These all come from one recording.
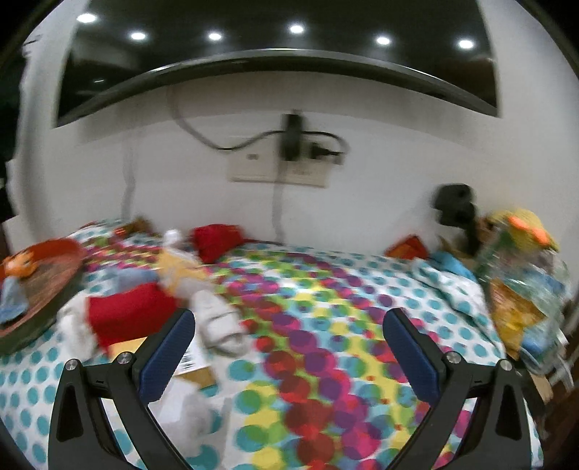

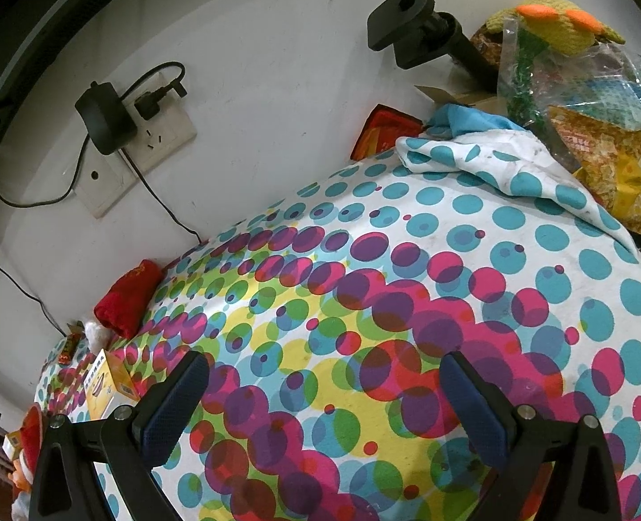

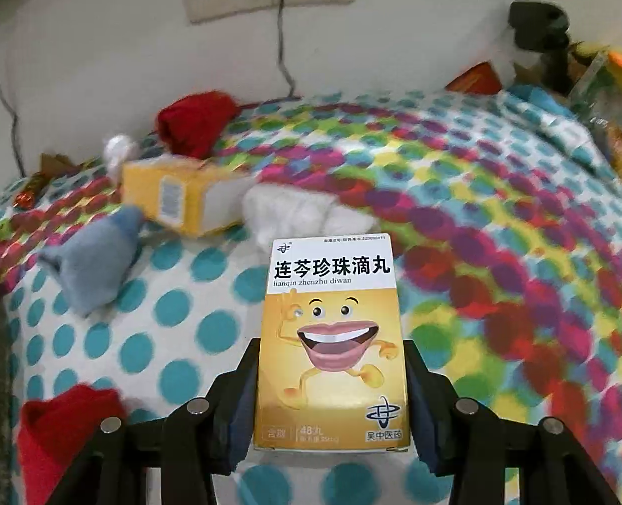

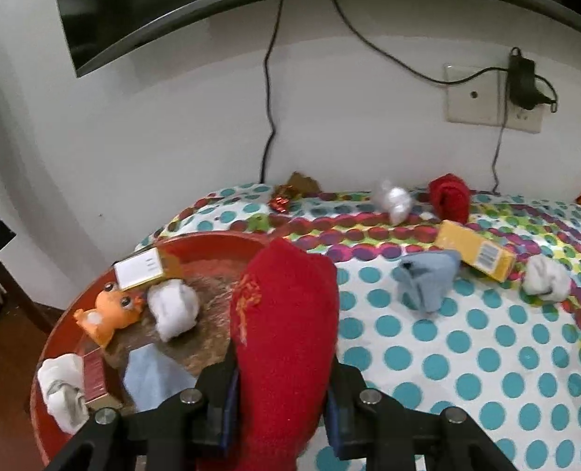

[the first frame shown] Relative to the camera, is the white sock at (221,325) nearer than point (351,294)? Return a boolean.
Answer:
true
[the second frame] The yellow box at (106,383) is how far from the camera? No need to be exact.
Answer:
approximately 17 cm
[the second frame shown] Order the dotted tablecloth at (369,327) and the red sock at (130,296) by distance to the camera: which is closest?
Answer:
the dotted tablecloth
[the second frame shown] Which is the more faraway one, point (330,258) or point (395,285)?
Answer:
point (330,258)
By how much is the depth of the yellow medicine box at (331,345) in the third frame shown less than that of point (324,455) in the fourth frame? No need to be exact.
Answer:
6 cm
